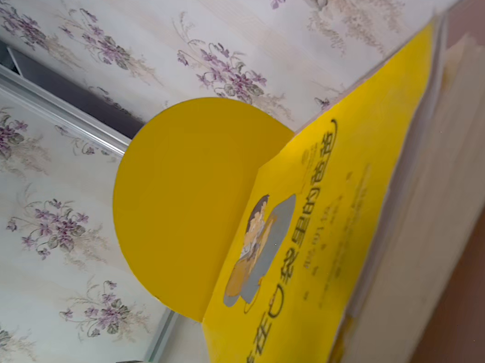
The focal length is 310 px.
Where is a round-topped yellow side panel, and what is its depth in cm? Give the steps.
Location: (180, 200)
Endpoints: (141, 283), (231, 99)
Span in the image = √((231 − 141)² + (283 − 99)²) = 205 px
Real span ≈ 18.0 cm
Distance = focal length × real span ÷ span in the image = 310 × 18.0 ÷ 205 = 27.2 cm
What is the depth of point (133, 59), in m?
0.514
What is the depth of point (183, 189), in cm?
28.1
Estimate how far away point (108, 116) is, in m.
0.722
